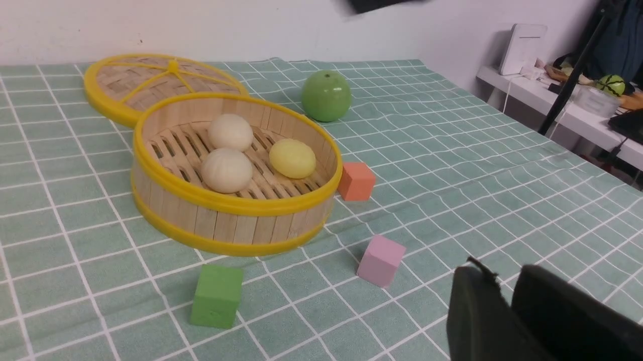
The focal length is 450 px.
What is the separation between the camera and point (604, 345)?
8.4 cm

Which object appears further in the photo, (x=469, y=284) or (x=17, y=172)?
(x=17, y=172)

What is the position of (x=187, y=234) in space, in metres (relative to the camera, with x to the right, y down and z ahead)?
(-0.127, 0.045, 0.422)

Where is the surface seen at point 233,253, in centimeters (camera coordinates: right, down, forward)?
(-8.5, 6.4, 43.2)

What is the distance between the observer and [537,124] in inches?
52.31

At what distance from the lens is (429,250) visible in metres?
0.521

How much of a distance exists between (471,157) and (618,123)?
0.564 m

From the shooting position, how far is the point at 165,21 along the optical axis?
0.694 meters

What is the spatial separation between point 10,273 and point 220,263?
0.163m

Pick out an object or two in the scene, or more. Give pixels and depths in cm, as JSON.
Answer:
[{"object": "basket", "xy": [226, 207], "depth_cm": 40.2}]

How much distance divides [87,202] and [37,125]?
0.479 ft

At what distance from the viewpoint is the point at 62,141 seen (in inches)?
19.68

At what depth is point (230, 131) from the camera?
1.691 ft

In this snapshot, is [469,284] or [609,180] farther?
[609,180]

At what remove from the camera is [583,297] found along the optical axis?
0.099 metres

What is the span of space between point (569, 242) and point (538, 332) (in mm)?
594

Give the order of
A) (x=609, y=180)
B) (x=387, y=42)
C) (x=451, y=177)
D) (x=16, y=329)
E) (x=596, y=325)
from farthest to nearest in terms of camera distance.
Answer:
(x=387, y=42) → (x=609, y=180) → (x=451, y=177) → (x=16, y=329) → (x=596, y=325)

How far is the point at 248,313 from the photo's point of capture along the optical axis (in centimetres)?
38.6
